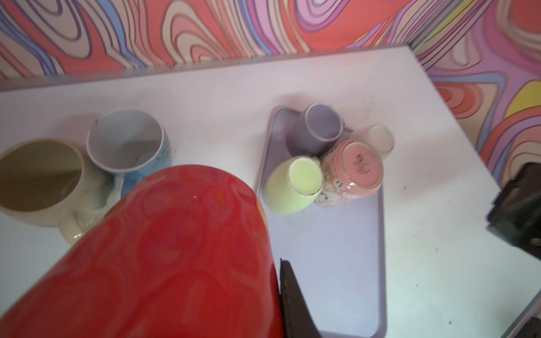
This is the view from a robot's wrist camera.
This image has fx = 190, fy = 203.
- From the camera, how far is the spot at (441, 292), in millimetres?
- Looks like 383 mm.
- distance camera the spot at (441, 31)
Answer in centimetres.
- I'd say 60.8 cm.
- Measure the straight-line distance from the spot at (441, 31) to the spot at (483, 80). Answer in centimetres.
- Roughly 19.7 cm in a straight line.
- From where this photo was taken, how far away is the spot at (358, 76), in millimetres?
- About 529 mm from the camera.
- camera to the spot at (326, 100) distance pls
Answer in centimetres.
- The spot at (326, 100) sits about 47.1 cm away.
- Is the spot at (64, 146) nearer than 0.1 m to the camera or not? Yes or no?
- No.
